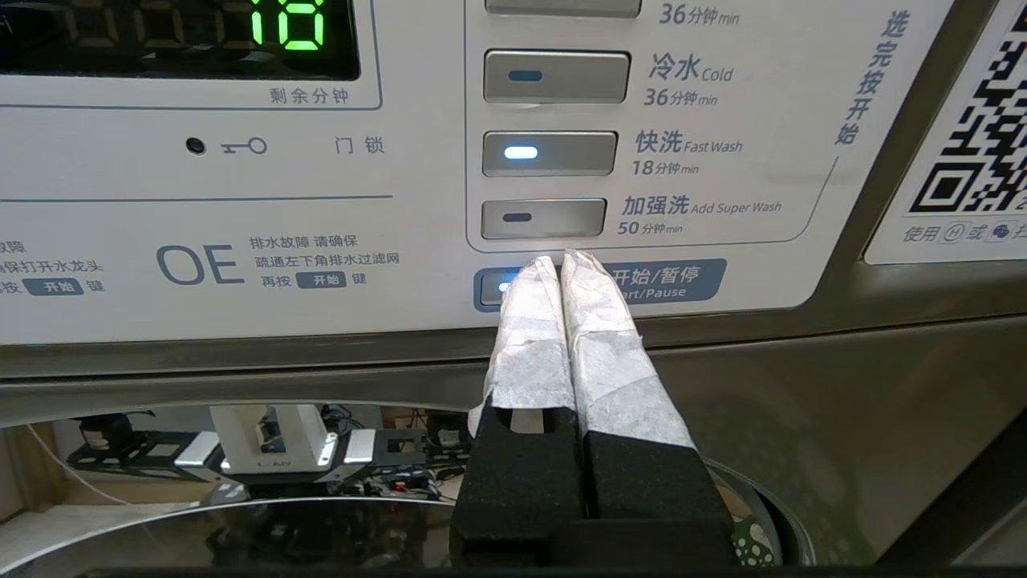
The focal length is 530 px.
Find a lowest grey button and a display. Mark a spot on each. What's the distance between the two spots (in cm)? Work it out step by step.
Lowest grey button: pixel (543, 217), depth ≈ 12.6 cm
Display: pixel (180, 38), depth ≈ 9.4 cm
Difference across the image ≈ 7.3 cm
Depth difference = 12.6 − 9.4 = 3.2 cm
Total distance = √(difference across the image² + depth difference²) = √(7.3² + 3.2²) = 8.0 cm
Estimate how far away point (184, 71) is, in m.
0.097
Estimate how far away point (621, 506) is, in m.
0.068
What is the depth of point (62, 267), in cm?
11.7
